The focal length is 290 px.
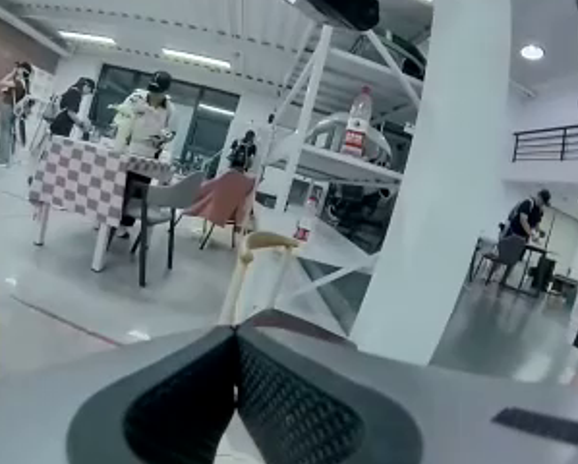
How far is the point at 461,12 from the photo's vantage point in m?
0.906

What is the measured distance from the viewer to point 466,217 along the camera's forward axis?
1.018 meters

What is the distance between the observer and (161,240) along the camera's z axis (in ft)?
8.798

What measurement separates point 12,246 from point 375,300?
210.5 cm

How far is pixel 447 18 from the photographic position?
97.4 cm

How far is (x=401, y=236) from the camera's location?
3.729 feet

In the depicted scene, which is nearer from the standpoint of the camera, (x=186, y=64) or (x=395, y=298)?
(x=395, y=298)

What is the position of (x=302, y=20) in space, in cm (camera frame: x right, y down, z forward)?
(27.1, -264.7, 314.4)

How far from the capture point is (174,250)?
100.04 inches

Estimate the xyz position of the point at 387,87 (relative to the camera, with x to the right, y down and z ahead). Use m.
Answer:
(0.500, -0.677, 1.310)

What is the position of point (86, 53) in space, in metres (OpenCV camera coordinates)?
(-3.662, -3.254, 3.889)

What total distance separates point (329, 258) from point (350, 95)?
95.6cm

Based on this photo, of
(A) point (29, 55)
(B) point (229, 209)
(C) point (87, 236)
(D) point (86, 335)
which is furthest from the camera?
(A) point (29, 55)

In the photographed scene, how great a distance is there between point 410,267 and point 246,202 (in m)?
2.196

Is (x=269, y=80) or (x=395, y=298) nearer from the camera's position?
(x=395, y=298)

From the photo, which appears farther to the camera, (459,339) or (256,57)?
(256,57)

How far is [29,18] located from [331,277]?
6392mm

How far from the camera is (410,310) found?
3.622ft

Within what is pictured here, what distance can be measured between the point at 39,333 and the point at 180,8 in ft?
14.027

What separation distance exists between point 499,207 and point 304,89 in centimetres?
672.0

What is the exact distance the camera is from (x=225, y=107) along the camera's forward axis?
4638 millimetres

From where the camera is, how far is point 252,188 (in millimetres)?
2995

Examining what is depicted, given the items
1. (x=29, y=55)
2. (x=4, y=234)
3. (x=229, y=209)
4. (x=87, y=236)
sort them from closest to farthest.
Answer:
1. (x=4, y=234)
2. (x=87, y=236)
3. (x=229, y=209)
4. (x=29, y=55)
